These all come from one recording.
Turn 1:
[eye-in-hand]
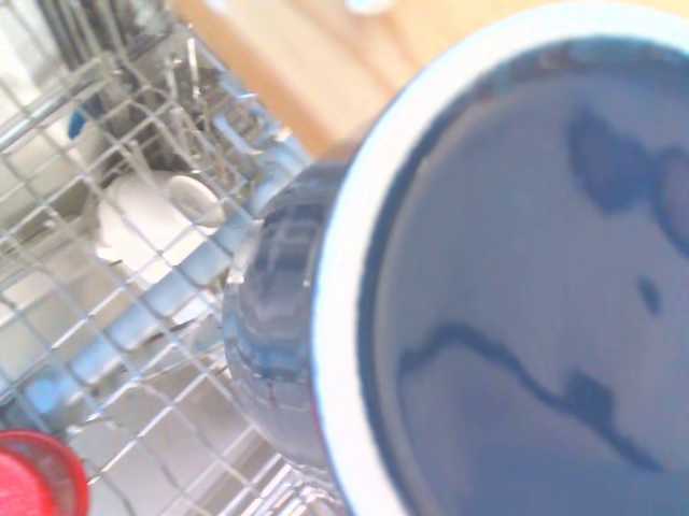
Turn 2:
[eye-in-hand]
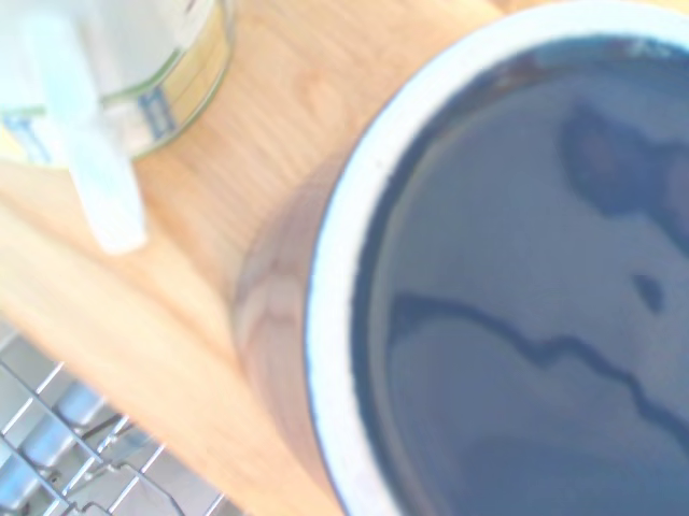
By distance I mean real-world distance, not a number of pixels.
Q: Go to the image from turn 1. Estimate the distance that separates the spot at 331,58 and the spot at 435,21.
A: 1.6 inches
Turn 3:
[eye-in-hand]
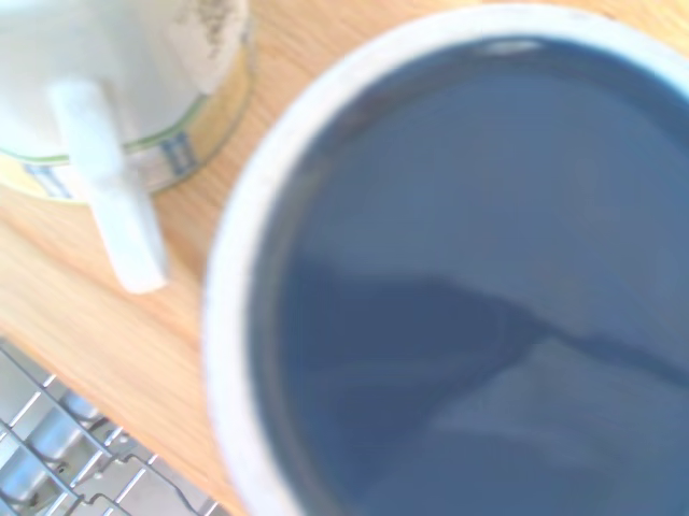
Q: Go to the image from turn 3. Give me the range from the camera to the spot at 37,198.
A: 6.6 inches
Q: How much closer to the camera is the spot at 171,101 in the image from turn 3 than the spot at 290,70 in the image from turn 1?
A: 2.8 inches
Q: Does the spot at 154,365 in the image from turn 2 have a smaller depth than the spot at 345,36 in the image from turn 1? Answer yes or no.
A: Yes
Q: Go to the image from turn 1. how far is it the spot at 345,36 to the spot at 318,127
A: 1.3 inches
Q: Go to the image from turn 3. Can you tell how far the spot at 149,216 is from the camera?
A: 5.9 inches
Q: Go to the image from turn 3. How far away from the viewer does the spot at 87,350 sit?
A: 6.6 inches
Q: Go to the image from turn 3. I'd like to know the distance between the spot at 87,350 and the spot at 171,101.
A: 2.7 inches
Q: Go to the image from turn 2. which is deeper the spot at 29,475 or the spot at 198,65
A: The spot at 29,475
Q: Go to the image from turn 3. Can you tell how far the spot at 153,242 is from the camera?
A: 6.0 inches
